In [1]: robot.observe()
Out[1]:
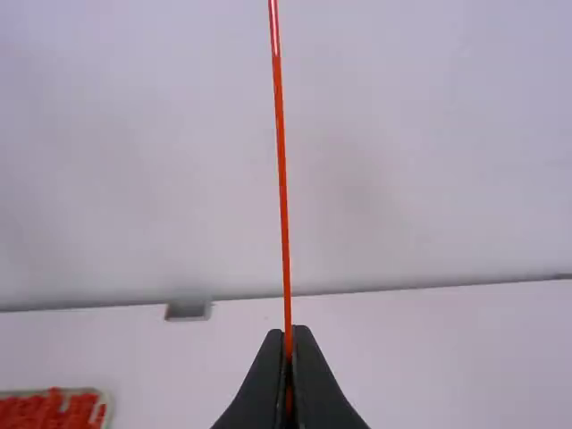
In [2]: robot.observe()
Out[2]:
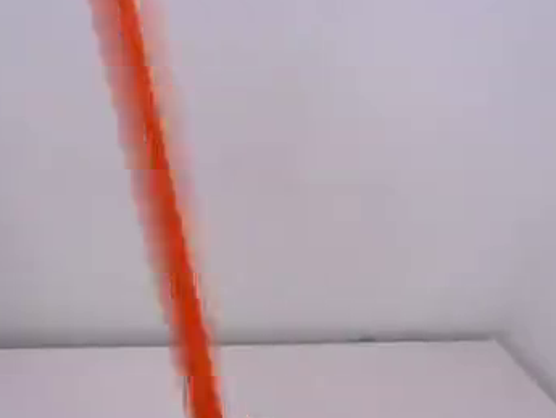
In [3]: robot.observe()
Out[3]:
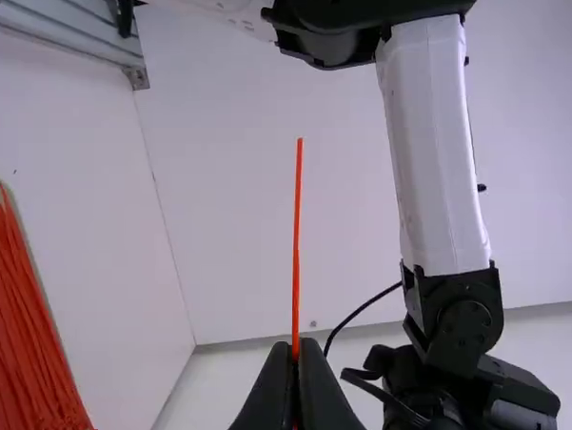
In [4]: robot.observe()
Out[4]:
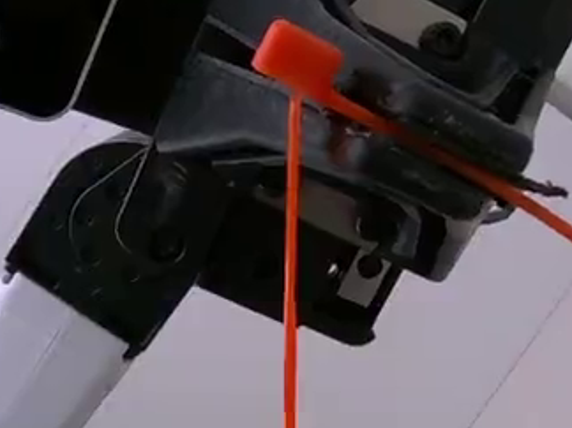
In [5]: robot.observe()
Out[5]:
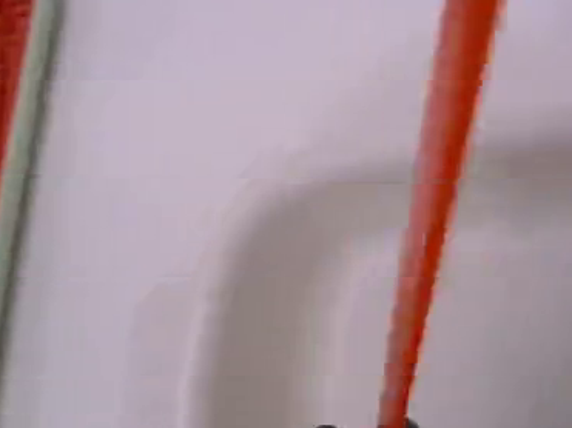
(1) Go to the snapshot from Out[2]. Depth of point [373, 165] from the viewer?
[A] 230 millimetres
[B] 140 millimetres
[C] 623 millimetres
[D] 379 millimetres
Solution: [C] 623 millimetres
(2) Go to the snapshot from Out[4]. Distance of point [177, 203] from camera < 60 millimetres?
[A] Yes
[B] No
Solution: [B] No
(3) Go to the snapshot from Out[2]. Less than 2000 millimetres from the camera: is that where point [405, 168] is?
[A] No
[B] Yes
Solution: [B] Yes
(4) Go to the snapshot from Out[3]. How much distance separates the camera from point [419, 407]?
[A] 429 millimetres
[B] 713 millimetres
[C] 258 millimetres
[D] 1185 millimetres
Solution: [C] 258 millimetres
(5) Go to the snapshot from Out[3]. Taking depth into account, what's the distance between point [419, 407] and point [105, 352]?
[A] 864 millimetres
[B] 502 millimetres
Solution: [B] 502 millimetres
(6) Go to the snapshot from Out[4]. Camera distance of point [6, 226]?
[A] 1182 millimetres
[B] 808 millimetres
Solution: [B] 808 millimetres
